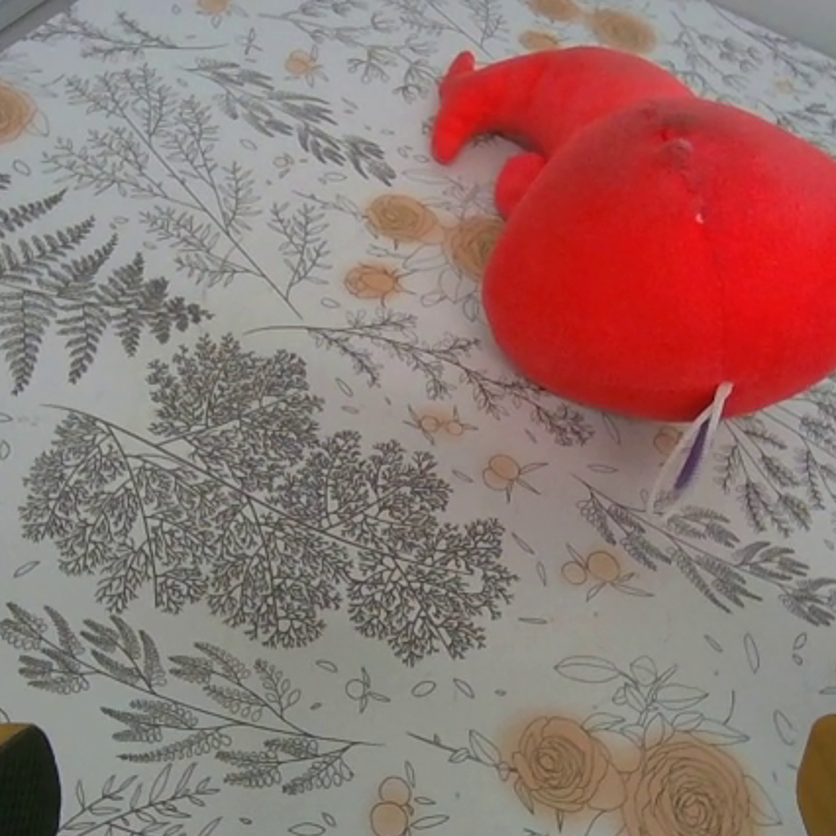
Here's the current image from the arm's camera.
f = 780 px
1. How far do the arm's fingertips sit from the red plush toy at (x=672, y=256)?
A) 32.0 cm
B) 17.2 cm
B
